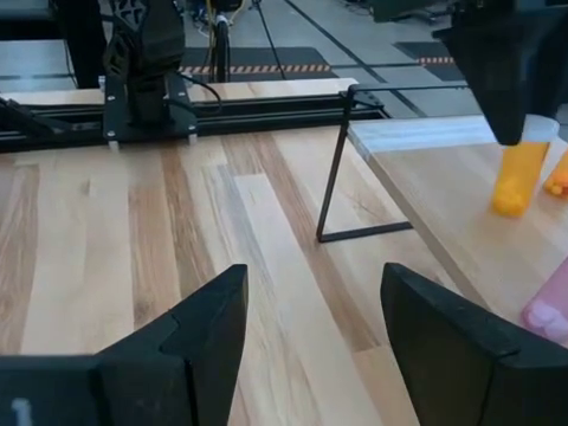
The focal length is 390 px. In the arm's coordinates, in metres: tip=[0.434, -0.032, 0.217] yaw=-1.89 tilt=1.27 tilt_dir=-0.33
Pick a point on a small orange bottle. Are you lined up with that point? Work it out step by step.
Small orange bottle: at (521, 178)
Where the gripper would land if lowered straight down: below the picture
Error right in the picture: about 0.142 m
Error up in the picture: about 0.130 m
Picture right, in the arm's axes = (cos(yaw), sin(yaw)) = (cos(-1.89), sin(-1.89)) = (-0.314, -0.949)
Picture up, in the arm's axes = (-sin(yaw), cos(yaw)) = (0.949, -0.314)
Move = error right * picture right + error up * picture up = 0.142 * (-0.314, -0.949) + 0.130 * (0.949, -0.314) = (0.079, -0.176) m
Goal = tip + move = (0.434, -0.032) + (0.079, -0.176) = (0.513, -0.208) m
Distance to move = sqrt(0.079^2 + (-0.176)^2) = 0.193 m
Lined up (within 0.02 m)? 0.193 >= 0.02, so no
